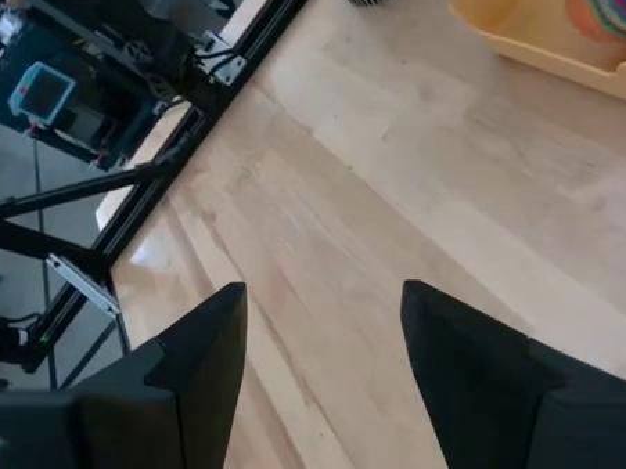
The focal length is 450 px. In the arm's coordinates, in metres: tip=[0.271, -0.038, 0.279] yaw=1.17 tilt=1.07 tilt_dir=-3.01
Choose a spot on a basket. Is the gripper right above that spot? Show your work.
Basket: at (508, 3)
Where the gripper would land: (587, 403)
Offset right in the picture ≈ 0.041 m (measured parallel to the ground, though from here the point appears left of the landing spot)
Offset up in the picture ≈ 0.354 m
Picture right, in the arm's axes = (cos(yaw), sin(yaw)) = (cos(1.17), sin(1.17)) = (0.390, 0.921)
Picture up, in the arm's axes = (-sin(yaw), cos(yaw)) = (-0.921, 0.390)
Move = offset right × picture right + offset up × picture up = 0.041 × (0.390, 0.921) + 0.354 × (-0.921, 0.390) = (-0.310, 0.176) m
New position = tip + move = (0.271, -0.038) + (-0.310, 0.176) = (-0.039, 0.138) m
Length of the move = √((-0.310)² + 0.176²) = 0.356 m
Lined up (within 0.02 m)? 0.356 ≥ 0.02, so no
